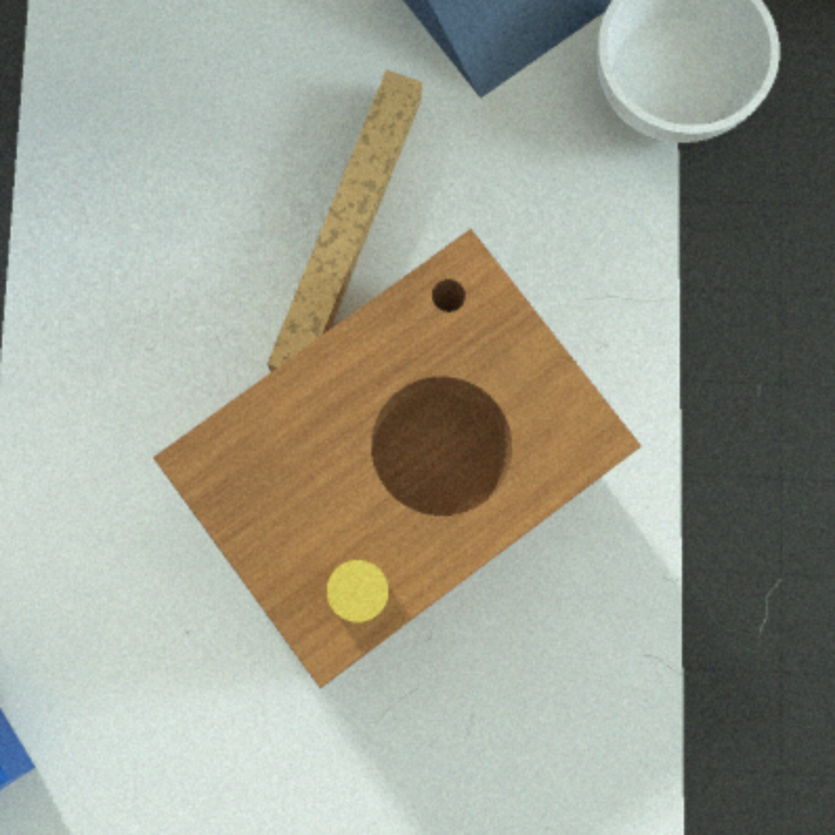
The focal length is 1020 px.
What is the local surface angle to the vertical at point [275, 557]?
90°
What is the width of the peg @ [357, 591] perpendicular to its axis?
0.016 metres
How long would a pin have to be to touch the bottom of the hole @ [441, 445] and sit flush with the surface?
0.022 metres
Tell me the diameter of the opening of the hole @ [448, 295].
0.009 metres
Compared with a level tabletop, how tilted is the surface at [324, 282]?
0°
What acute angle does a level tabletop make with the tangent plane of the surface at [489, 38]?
28°
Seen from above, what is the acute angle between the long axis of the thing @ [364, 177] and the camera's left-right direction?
69°
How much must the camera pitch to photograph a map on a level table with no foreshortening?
11°
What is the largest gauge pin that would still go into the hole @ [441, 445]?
0.039 metres
